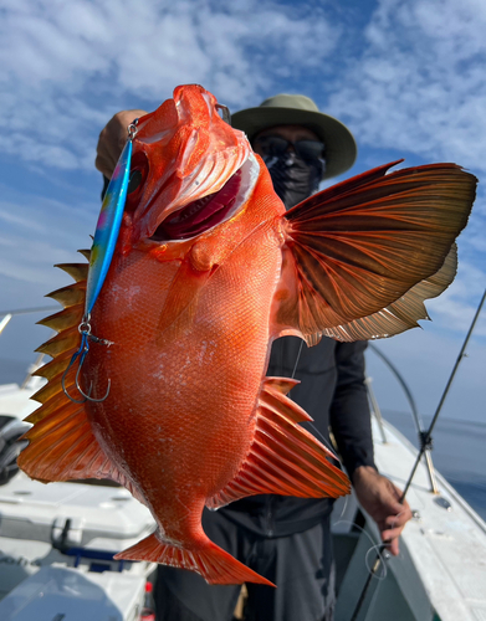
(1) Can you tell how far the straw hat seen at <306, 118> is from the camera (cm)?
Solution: 125.3 cm
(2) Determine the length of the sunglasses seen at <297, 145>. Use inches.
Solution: 5.9 in
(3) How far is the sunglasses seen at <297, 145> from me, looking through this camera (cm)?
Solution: 115.5 cm
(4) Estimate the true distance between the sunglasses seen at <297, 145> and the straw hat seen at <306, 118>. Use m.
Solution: 0.139 m
